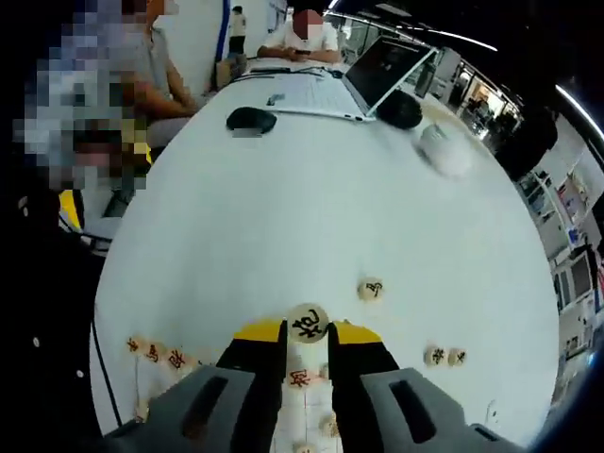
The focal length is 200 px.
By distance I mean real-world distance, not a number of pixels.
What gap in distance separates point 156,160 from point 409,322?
45.9 cm

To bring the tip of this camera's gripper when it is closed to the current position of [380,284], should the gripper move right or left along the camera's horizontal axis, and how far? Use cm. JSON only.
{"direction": "right", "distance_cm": 6.7}

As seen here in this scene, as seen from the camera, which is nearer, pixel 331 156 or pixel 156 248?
pixel 156 248

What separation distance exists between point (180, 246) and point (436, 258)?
332 mm

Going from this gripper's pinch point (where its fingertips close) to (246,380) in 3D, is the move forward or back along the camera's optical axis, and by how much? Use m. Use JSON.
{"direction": "back", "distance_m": 0.078}

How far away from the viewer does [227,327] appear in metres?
0.164

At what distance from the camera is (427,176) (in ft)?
1.096

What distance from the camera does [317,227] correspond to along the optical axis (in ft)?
0.777

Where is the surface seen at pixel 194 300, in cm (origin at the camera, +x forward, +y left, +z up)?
(17.1, 11.4, -7.4)

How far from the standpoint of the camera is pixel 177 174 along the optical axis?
0.258 m

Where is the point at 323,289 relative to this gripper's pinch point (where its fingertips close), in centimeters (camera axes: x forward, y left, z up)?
(7.0, -0.5, -0.8)

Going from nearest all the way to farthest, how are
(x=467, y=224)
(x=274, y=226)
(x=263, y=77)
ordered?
(x=274, y=226)
(x=467, y=224)
(x=263, y=77)

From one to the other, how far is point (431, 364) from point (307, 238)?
215mm

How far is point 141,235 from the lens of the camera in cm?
19.6

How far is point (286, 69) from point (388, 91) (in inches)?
20.93

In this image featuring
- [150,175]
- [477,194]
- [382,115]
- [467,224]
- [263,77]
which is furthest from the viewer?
[263,77]

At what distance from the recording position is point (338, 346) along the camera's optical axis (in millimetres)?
78

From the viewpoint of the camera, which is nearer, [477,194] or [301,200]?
[301,200]

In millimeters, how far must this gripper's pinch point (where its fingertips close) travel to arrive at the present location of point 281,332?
48

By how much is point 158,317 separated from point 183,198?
0.160 metres

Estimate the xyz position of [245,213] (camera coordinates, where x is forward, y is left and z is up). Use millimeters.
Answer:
(235, 75, 17)

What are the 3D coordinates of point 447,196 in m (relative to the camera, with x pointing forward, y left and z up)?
(0.315, -0.273, 0.060)

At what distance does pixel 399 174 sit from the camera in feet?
1.054

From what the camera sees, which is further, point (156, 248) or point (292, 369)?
point (156, 248)

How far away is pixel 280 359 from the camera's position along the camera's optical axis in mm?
70

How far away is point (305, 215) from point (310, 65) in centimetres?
91.3

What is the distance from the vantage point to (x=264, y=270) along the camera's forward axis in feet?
0.659
